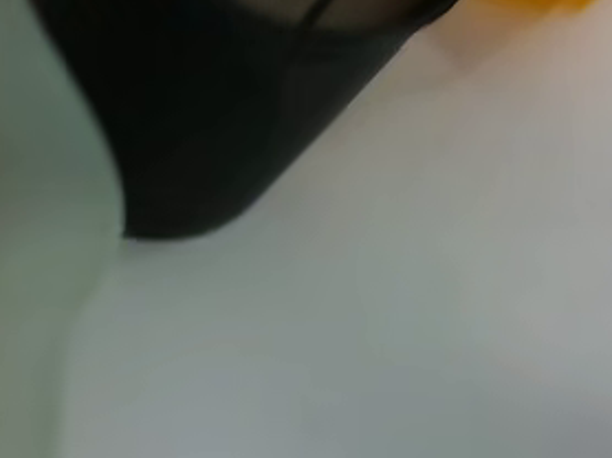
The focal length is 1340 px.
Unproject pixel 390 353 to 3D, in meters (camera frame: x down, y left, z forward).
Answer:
(0.032, -0.022, 0.346)

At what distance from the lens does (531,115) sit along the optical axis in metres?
0.395

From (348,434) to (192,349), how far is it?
45mm

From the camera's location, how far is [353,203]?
0.360 metres

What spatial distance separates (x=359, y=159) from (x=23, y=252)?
0.400 feet

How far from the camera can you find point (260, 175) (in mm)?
313

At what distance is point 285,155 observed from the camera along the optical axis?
1.005ft

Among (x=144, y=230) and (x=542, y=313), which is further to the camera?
(x=542, y=313)

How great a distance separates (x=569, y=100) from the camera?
0.403m

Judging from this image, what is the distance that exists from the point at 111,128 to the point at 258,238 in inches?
2.55

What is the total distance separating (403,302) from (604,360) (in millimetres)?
60

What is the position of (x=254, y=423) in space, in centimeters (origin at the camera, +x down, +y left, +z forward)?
(4.7, 1.2, 32.3)

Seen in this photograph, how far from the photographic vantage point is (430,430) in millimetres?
341

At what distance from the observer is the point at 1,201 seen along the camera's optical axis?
0.278 meters

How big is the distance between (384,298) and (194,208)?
0.201 feet

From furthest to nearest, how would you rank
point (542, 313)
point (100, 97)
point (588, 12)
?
point (588, 12) > point (542, 313) > point (100, 97)

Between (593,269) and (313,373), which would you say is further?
(593,269)

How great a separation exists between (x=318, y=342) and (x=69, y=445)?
7.1 centimetres

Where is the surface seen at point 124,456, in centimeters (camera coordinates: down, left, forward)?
(5.3, 4.2, 30.7)

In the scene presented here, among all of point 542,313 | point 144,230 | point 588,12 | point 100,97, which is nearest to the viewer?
point 100,97

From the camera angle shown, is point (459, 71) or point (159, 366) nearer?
point (159, 366)

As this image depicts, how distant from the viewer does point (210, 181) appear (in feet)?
1.005

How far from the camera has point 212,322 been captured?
1.080 ft
